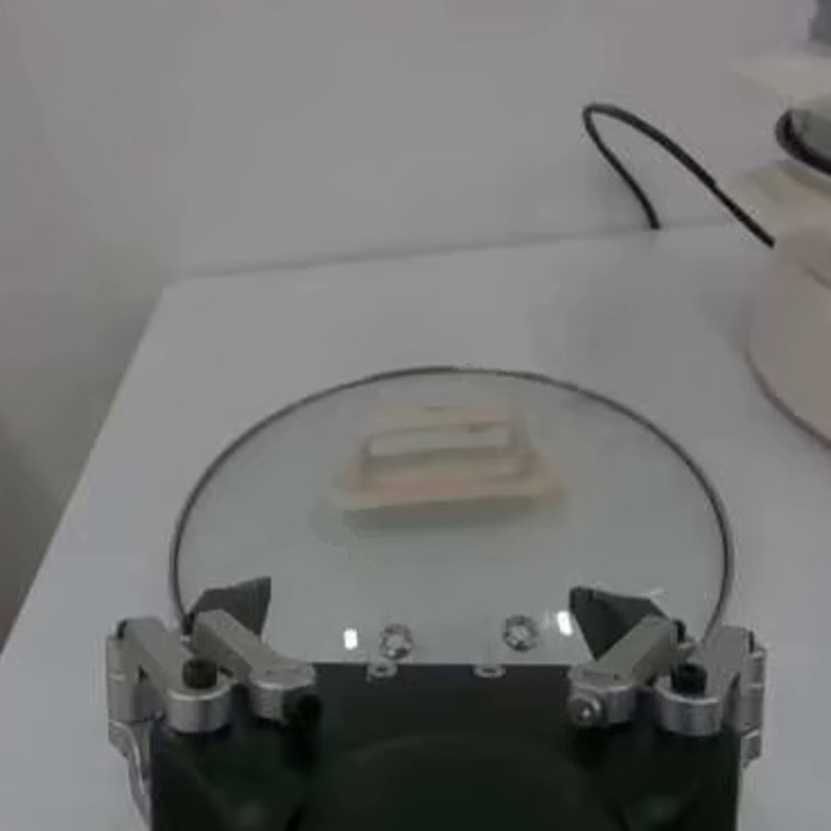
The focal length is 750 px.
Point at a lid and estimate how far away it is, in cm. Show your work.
Position in the image: (432, 497)
Edge pixels: (181, 515), (721, 515)
Size in pixels = 721 − 181 = 540 px
Physical size ≈ 28.5 cm
Distance from the camera = focal length × physical size ÷ size in pixels = 750 × 28.5 ÷ 540 = 39.6 cm
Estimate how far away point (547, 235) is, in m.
0.684
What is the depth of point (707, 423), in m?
0.446
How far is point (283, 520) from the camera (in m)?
0.399
